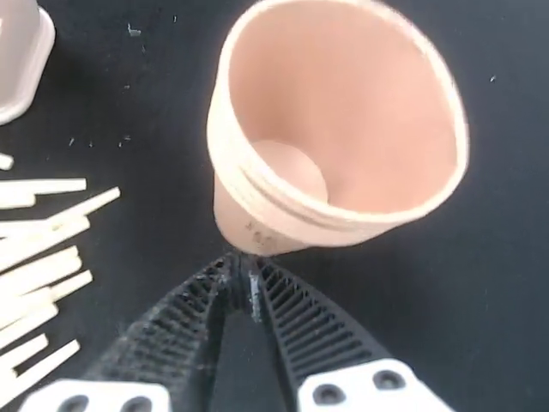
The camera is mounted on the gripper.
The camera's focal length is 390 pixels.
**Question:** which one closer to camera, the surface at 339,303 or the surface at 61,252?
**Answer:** the surface at 61,252

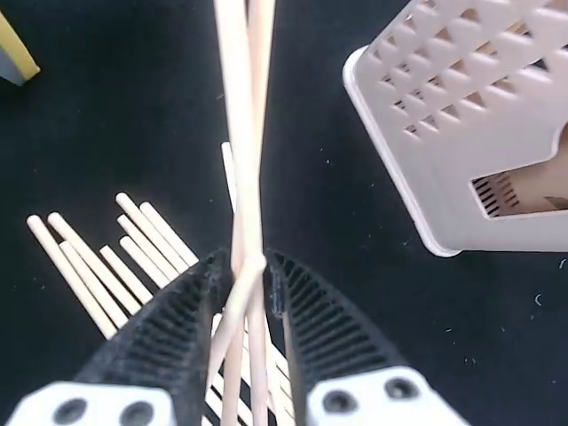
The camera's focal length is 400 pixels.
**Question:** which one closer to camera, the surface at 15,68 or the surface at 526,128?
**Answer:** the surface at 526,128

